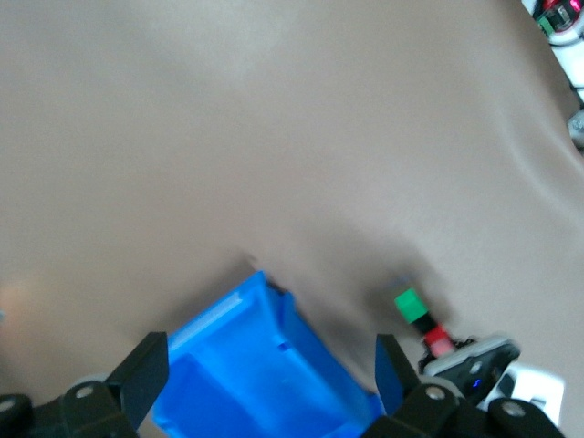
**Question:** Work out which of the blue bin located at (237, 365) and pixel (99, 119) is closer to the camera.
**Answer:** pixel (99, 119)

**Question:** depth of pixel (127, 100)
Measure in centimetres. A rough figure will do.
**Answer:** 53 cm

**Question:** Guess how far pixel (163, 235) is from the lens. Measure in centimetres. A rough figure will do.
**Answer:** 58 cm

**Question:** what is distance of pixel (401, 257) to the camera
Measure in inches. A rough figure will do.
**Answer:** 23 in

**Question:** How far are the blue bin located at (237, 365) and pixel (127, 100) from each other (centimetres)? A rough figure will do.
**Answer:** 48 cm

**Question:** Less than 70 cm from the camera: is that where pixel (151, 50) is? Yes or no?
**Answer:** yes

